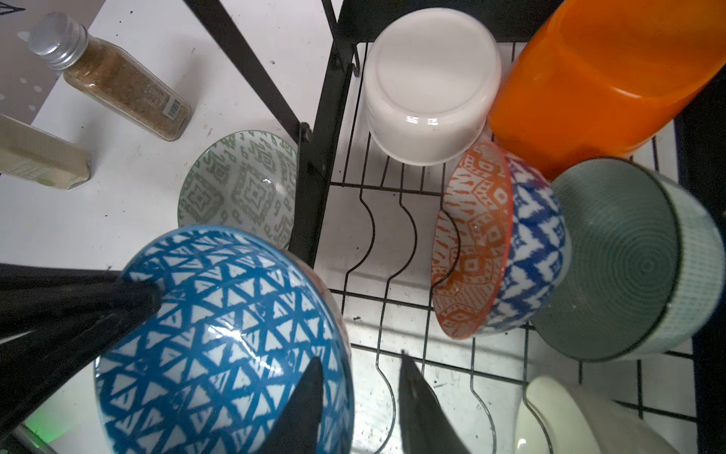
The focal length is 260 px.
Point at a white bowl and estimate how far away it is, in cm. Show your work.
Position in the image: (432, 86)
Opposite edges: (364, 70), (492, 102)
Size in pixels = √((492 - 364)² + (102 - 70)²) = 132 px
Actual size ≈ 9.6 cm
Depth = focal length · actual size / size in pixels = 260 · 9.6 / 132 = 18.9 cm
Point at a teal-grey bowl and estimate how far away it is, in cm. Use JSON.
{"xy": [629, 259], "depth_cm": 15.0}
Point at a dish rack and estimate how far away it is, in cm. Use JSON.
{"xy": [310, 189], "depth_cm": 19.7}
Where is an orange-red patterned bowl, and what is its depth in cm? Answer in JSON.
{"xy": [471, 244], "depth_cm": 21.3}
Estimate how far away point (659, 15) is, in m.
0.144
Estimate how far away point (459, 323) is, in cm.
16.9
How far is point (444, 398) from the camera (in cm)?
20.9
